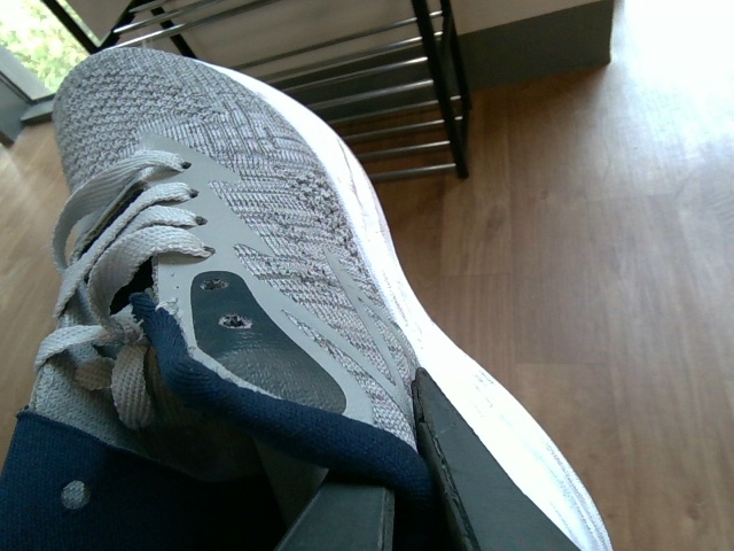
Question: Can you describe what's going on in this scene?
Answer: A grey knit sneaker with a white sole is seen up close, with the dark gripper jaws at its dark blue collar. Below is a brown wood-look floor, and a rack with dark uprights and metal bars stands against the wall. Bright greenery shows through glass in the top left corner.

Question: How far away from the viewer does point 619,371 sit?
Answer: about 545 mm

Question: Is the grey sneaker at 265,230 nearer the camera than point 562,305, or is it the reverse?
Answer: the grey sneaker at 265,230

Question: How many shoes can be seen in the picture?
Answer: Just one

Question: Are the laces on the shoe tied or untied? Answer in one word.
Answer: Tied

